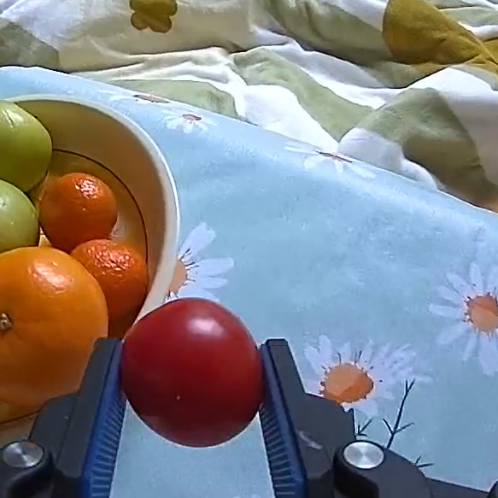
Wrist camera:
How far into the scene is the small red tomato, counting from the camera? About 10.2 centimeters
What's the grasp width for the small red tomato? About 2.9 centimeters
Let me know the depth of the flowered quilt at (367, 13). About 57.7 centimeters
